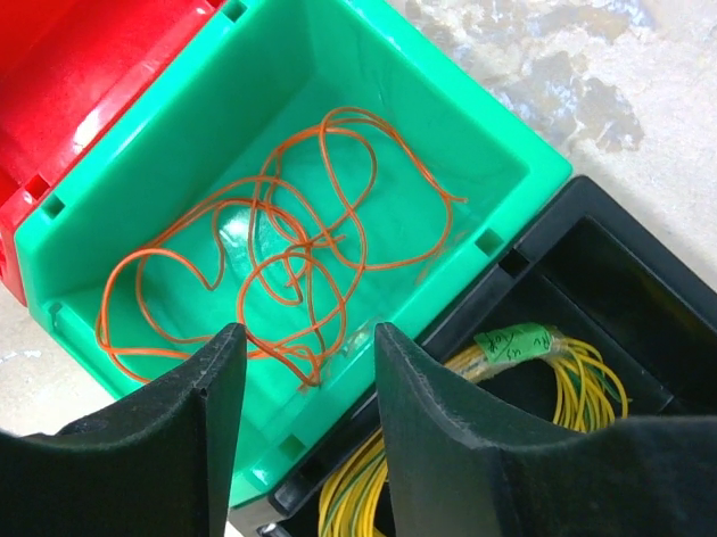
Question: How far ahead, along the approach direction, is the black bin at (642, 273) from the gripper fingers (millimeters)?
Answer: 14 mm.

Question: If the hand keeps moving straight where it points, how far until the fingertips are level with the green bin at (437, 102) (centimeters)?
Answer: 6.4 cm.

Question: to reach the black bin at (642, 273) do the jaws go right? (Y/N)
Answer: Y.

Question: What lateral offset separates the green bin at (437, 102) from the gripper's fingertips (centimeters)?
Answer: 4.2 cm to the right.

